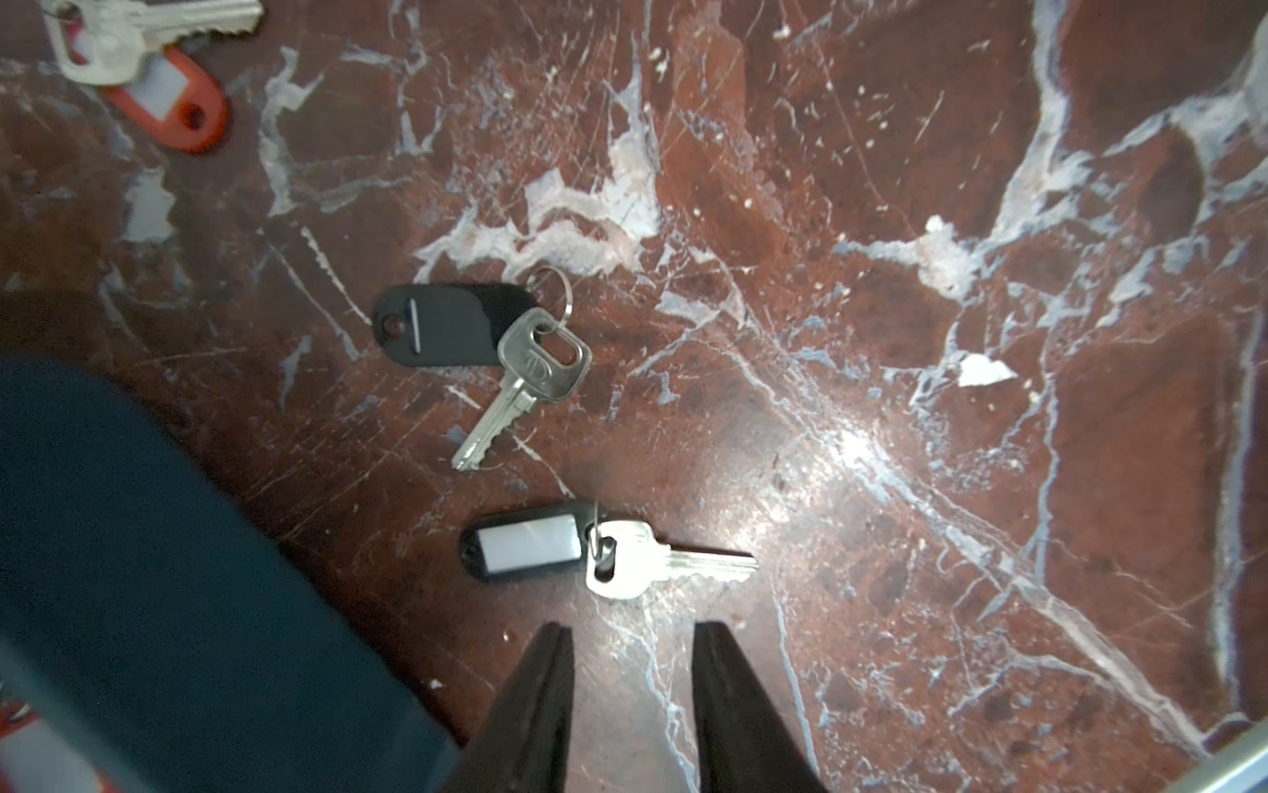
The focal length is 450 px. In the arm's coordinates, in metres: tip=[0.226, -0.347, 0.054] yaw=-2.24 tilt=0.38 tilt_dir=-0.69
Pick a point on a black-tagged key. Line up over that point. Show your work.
Black-tagged key: at (602, 556)
Where the gripper would land: (630, 557)
Gap right in the picture ~ -0.009 m
Gap up in the picture ~ 0.000 m
Picture right, in the arm's axes = (cos(yaw), sin(yaw)) = (cos(-2.24), sin(-2.24)) = (-0.620, -0.784)
Picture up, in the arm's axes = (-sin(yaw), cos(yaw)) = (0.784, -0.620)
Move = gap right * picture right + gap up * picture up = -0.009 * (-0.620, -0.784) + 0.000 * (0.784, -0.620) = (0.006, 0.007) m
Goal = tip + move = (0.226, -0.347) + (0.006, 0.007) = (0.232, -0.340) m
Length of the move = sqrt(0.006**2 + 0.007**2) = 0.009 m
Lined up before moving (within 0.02 m)? 0.009 < 0.02, so yes
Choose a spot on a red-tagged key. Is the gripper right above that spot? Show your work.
Red-tagged key: at (110, 51)
Where the gripper would land: (630, 557)
Gap right in the picture ~ -0.139 m
Gap up in the picture ~ 0.134 m
Picture right, in the arm's axes = (cos(yaw), sin(yaw)) = (cos(-2.24), sin(-2.24)) = (-0.620, -0.784)
Picture up, in the arm's axes = (-sin(yaw), cos(yaw)) = (0.784, -0.620)
Move = gap right * picture right + gap up * picture up = -0.139 * (-0.620, -0.784) + 0.134 * (0.784, -0.620) = (0.191, 0.026) m
Goal = tip + move = (0.226, -0.347) + (0.191, 0.026) = (0.417, -0.321) m
Length of the move = sqrt(0.191**2 + 0.026**2) = 0.193 m
Lined up (within 0.02 m)? 0.193 >= 0.02, so no
